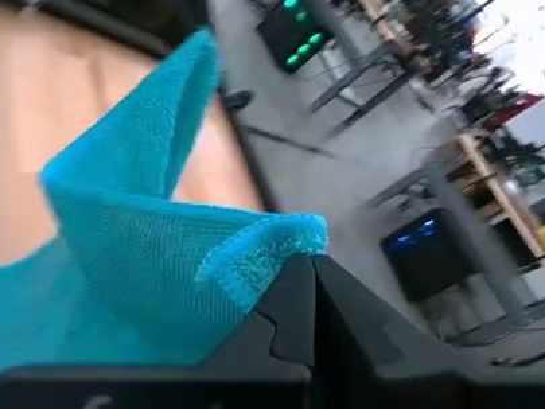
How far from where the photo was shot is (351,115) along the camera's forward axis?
4.173 meters

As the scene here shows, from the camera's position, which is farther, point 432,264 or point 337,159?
point 337,159

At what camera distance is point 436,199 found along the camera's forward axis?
3.227 metres

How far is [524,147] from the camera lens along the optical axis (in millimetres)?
3212

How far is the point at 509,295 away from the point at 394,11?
2263mm

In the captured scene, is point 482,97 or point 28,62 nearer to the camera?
point 28,62

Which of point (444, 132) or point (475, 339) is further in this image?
point (444, 132)

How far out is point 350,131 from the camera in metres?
4.003

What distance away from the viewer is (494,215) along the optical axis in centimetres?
329.7

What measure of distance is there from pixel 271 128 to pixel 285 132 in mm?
156

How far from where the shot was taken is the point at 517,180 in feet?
10.204

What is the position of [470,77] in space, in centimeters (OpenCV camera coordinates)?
(188.4, -121.2, 417.4)

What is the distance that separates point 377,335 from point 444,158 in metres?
3.443

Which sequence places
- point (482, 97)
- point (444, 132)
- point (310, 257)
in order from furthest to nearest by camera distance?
point (444, 132) > point (482, 97) > point (310, 257)

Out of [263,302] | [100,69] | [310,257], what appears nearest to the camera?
[263,302]

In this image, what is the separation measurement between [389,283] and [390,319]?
9.855 feet

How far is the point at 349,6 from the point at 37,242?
3.930 meters

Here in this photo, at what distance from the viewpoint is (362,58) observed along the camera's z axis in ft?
11.218

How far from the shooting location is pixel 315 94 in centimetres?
383.6

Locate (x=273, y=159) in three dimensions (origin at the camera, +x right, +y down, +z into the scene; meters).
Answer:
(0.008, -0.275, 2.682)

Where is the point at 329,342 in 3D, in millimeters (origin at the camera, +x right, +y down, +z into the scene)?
(11, 26, 83)

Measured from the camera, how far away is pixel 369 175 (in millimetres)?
3754

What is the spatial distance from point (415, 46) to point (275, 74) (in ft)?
3.801
